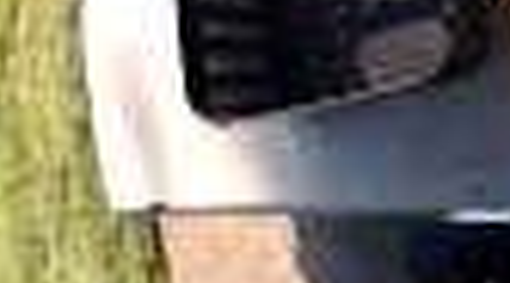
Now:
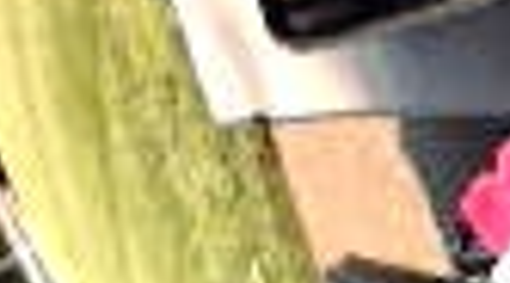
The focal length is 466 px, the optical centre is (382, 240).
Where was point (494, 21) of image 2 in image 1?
[414, 117]
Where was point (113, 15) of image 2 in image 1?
[19, 98]
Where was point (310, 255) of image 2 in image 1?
out of view
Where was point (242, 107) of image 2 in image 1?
[139, 199]
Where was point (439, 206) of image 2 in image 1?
out of view
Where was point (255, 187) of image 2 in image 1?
out of view
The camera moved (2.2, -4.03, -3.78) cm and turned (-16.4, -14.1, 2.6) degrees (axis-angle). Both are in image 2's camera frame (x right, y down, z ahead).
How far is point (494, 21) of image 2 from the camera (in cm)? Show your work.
Match in image 1: (414, 117)
Lens distortion: too large to triangulate
Estimated depth ≈ 45.9 cm
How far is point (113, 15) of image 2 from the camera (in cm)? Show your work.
Match in image 1: (19, 98)
Lens distortion: too large to triangulate
Estimated depth ≈ 208.0 cm
